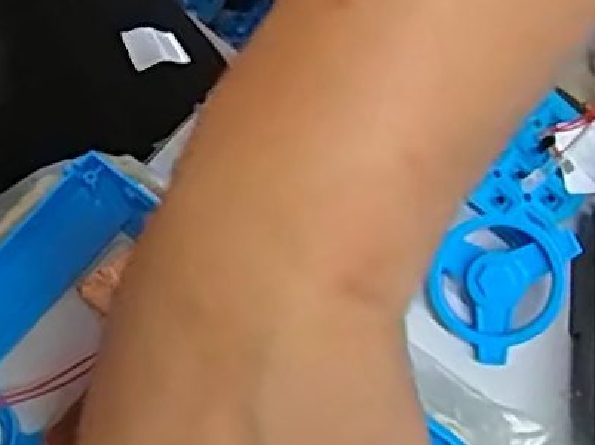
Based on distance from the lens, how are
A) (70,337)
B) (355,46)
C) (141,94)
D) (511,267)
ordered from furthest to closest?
(141,94) > (511,267) > (70,337) > (355,46)

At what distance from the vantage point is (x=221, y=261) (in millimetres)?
181

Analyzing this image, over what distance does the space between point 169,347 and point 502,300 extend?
165 millimetres

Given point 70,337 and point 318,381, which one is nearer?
point 318,381

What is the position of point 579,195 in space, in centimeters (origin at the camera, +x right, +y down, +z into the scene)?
(11.2, -1.1, 34.6)

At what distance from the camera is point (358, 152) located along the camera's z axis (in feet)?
0.57

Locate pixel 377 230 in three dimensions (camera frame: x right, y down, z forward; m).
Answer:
(0.017, 0.002, 0.179)

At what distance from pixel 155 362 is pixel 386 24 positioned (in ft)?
0.28

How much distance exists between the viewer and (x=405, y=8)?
167 mm

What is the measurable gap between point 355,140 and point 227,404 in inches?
2.39

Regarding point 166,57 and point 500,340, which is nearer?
point 500,340

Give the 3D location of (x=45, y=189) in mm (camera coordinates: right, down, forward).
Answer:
(-83, -11, 283)

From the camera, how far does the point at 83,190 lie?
29.0cm

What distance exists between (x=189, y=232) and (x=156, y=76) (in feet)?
0.78

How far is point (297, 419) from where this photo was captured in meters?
0.18

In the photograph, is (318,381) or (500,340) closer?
(318,381)

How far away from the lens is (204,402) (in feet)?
0.59

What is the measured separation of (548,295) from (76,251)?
170 mm

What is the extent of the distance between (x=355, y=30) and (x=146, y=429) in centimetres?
9.3

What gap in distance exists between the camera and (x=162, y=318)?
18.4 centimetres

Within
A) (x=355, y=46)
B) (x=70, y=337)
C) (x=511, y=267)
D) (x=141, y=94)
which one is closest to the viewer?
(x=355, y=46)

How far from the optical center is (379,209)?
0.584 ft

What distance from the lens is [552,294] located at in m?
0.32
